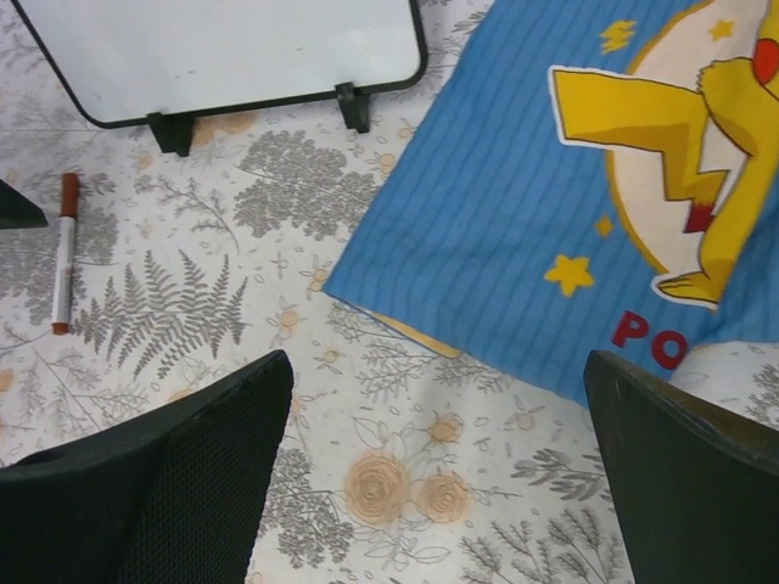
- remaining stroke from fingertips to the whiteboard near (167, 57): 29.4 cm
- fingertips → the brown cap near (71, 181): 44.2 cm
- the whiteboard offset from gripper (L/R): 20.0 cm to the left
